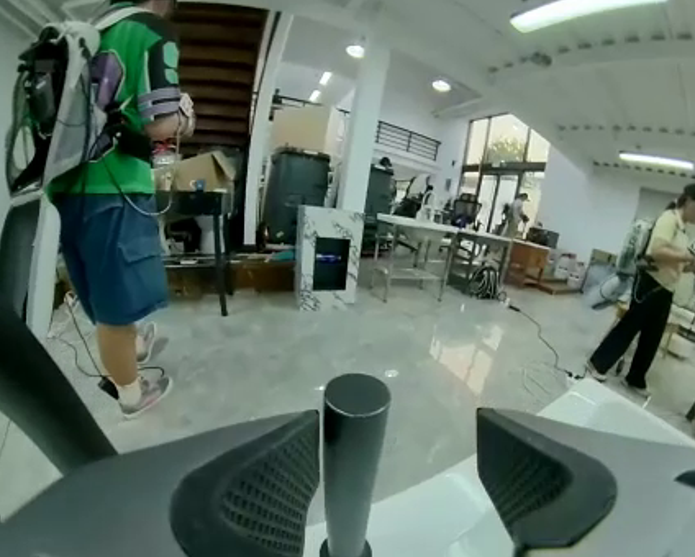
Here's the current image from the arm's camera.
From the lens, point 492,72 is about 2.33 m away.
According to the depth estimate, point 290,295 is 2.29 m from the camera.
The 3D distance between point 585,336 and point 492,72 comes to 3.44 m.
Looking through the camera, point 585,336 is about 1.85 m away.
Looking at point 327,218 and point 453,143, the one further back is point 453,143.
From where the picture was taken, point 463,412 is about 1.02 m away.
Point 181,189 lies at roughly 1.68 m from the camera.
